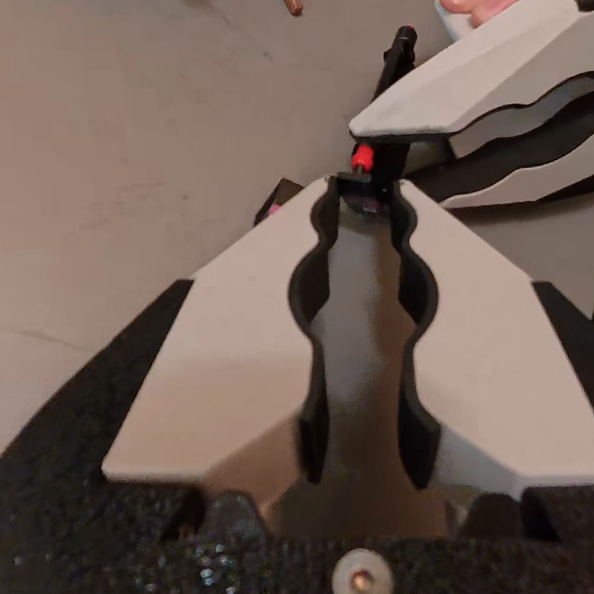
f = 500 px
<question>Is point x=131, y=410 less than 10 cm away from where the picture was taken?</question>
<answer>Yep.</answer>
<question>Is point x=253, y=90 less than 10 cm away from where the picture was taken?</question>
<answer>Nope.</answer>
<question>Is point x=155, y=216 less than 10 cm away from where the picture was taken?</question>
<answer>Nope.</answer>
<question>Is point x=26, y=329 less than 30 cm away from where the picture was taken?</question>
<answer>Yep.</answer>
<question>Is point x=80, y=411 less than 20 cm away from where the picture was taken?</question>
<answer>Yep.</answer>
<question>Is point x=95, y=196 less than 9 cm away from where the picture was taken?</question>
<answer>Nope.</answer>
